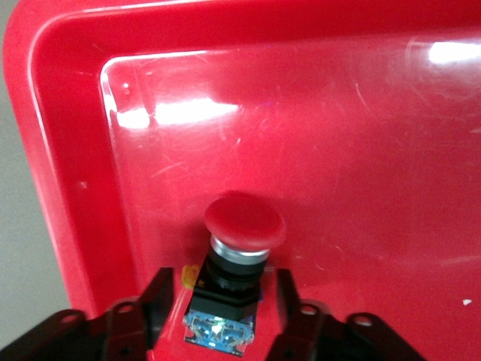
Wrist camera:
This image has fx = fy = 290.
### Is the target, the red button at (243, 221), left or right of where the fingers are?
Right

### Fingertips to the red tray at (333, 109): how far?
Around 0.114 metres

